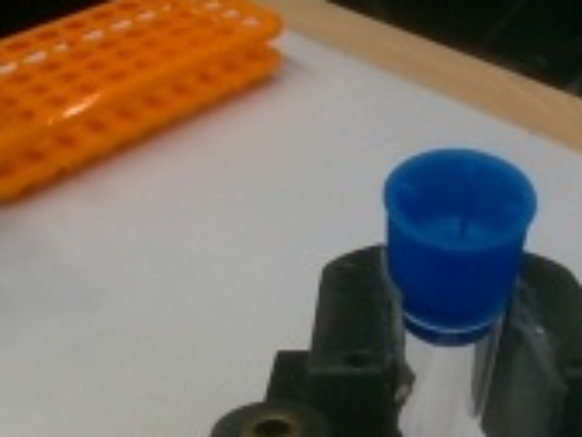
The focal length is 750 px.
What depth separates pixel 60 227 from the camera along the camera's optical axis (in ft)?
1.510

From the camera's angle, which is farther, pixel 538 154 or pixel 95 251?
pixel 538 154

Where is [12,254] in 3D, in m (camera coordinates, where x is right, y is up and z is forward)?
(-0.157, -0.022, 0.442)

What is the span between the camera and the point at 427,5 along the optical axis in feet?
5.582

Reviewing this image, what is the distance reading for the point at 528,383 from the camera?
8.0 cm

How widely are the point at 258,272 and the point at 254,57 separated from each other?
0.208 meters

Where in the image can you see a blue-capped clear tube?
[452, 310]

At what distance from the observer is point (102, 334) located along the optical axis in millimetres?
387

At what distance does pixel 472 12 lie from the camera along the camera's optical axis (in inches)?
65.23

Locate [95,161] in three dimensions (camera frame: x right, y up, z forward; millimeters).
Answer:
(-127, 36, 513)

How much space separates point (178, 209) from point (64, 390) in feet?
0.460

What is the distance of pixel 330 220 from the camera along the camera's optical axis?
1.460ft

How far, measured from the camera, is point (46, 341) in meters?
0.386

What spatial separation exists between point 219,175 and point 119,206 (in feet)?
0.213

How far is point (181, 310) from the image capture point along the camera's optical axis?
15.58 inches

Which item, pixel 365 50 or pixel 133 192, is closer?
pixel 133 192

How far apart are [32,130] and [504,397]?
422mm

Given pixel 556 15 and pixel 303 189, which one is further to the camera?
pixel 556 15
